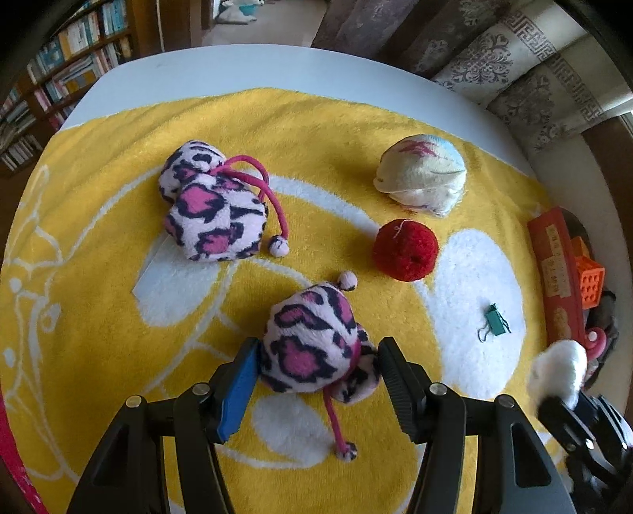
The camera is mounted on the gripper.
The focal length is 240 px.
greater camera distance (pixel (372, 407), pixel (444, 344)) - pixel (444, 344)
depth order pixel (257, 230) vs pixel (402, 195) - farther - pixel (402, 195)
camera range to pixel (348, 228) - 16.1 centimeters
